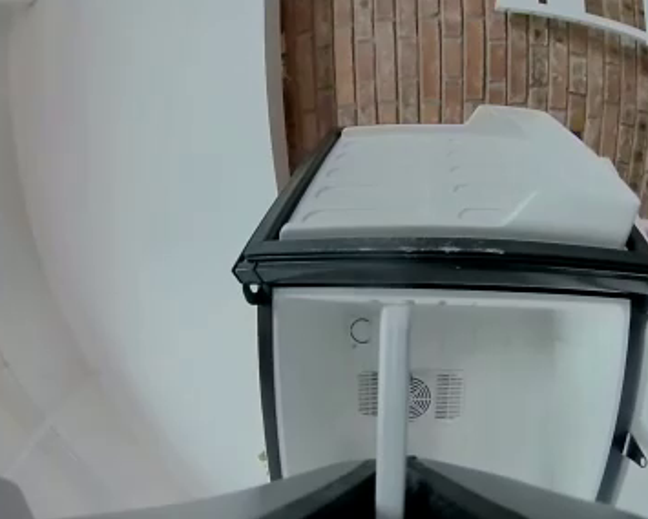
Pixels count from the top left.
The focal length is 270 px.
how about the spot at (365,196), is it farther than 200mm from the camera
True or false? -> true
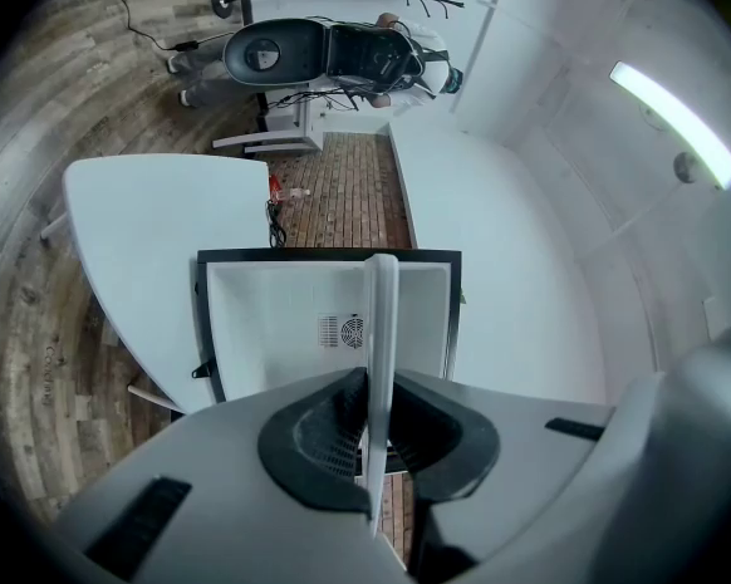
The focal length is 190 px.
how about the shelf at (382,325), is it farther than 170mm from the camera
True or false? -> false
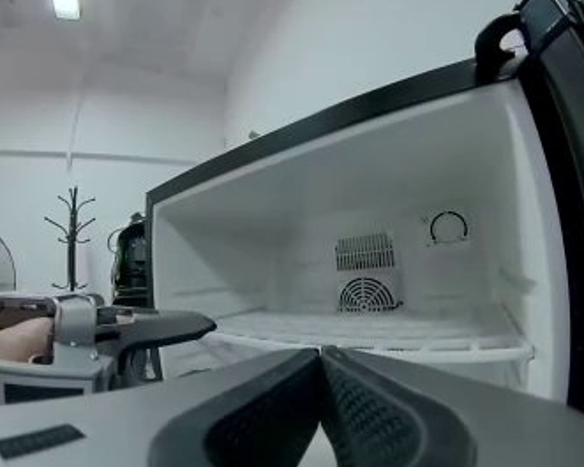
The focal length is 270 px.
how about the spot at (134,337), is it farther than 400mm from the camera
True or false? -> false
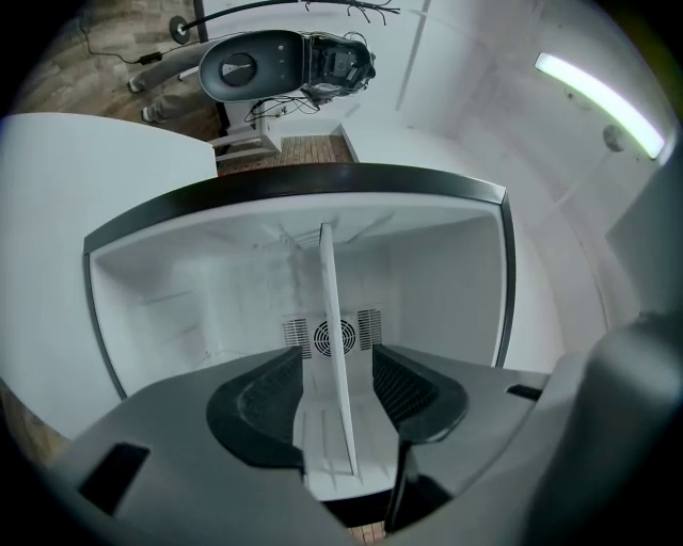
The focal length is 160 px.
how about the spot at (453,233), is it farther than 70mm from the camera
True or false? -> true
